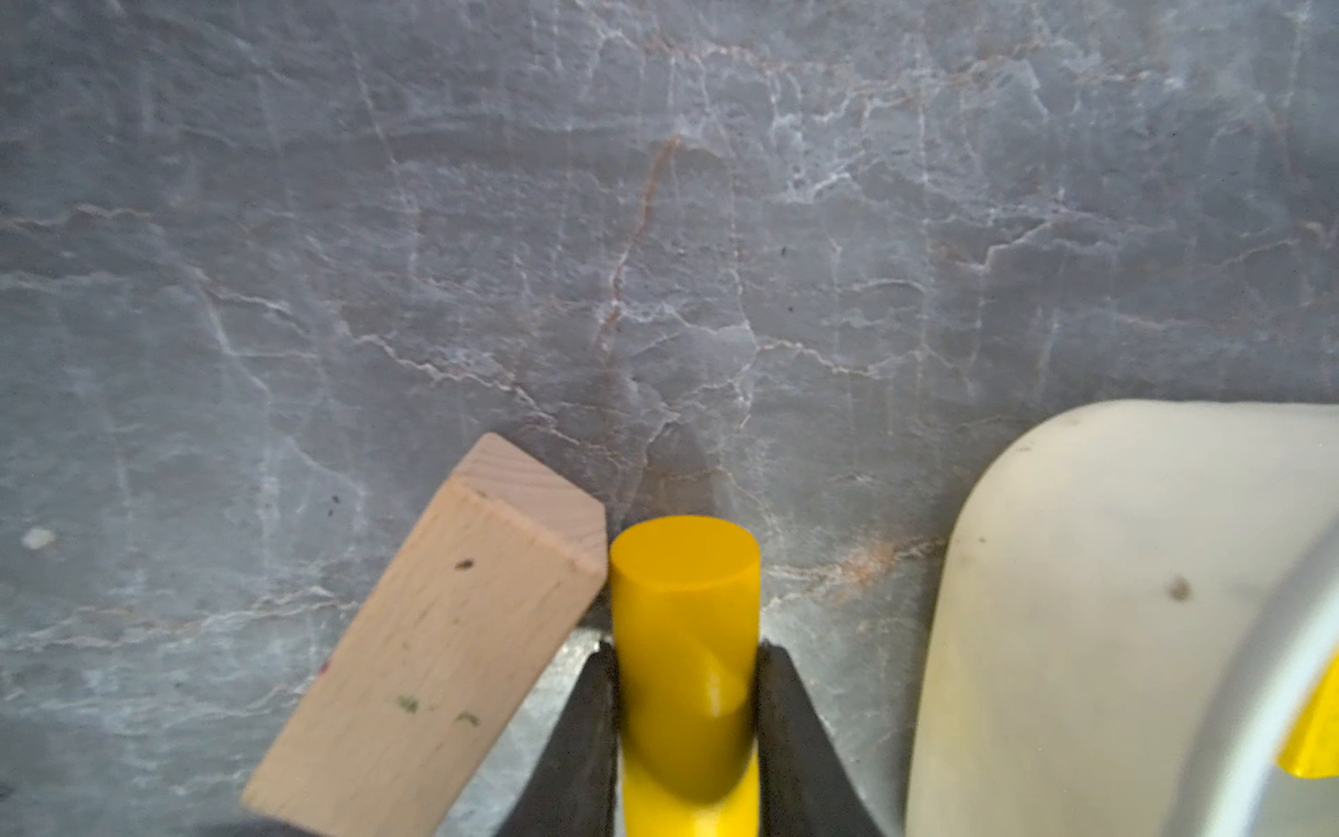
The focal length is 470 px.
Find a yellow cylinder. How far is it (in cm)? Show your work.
Location: (685, 565)
Opposite edges: (620, 676), (753, 676)
Span in pixels = 753 - 620 = 133 px
True span ~ 2.4 cm
Depth = focal length * true span / span in pixels = 470 * 2.4 / 133 = 8.5 cm
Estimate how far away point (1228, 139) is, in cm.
11.7
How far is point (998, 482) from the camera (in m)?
0.11
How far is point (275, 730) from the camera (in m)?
0.10
